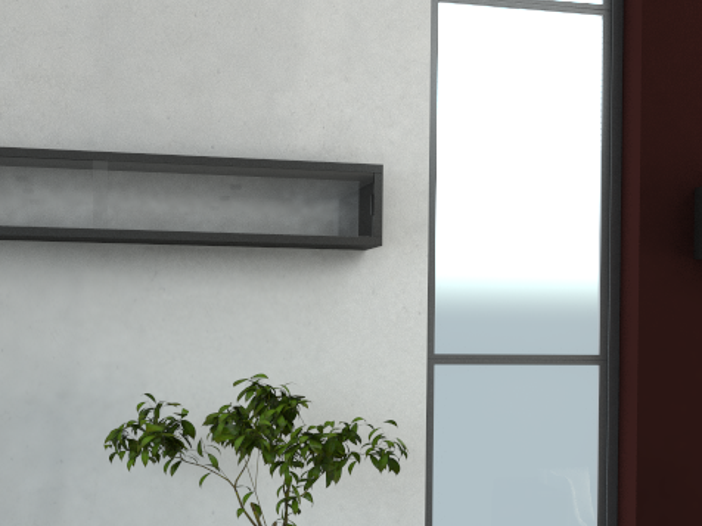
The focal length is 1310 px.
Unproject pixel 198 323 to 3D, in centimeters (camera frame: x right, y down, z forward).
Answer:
(-57, 23, 500)

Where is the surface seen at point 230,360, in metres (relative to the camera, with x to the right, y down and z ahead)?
(-0.45, 0.37, 5.01)

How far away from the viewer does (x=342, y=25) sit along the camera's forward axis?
5153 mm

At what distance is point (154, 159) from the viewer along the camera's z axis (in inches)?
185

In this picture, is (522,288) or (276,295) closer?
(276,295)

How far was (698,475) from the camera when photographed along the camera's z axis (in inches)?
211

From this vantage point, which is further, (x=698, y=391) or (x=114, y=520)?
(x=698, y=391)

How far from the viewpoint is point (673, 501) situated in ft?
17.5

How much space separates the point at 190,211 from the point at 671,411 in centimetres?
215

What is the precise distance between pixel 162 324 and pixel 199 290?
0.61 feet

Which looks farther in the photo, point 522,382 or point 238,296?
point 522,382

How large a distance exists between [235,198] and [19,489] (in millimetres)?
1324

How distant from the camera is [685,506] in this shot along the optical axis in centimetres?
533

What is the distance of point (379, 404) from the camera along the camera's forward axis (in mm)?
5114

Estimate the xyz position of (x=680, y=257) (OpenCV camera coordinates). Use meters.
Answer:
(1.38, -0.03, 5.37)

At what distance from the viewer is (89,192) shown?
4658mm

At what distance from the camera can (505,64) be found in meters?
5.49

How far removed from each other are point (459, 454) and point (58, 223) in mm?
1878

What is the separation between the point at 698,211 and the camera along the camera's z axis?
5.36 m

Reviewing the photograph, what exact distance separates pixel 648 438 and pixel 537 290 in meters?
0.77

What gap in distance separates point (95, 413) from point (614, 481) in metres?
2.17
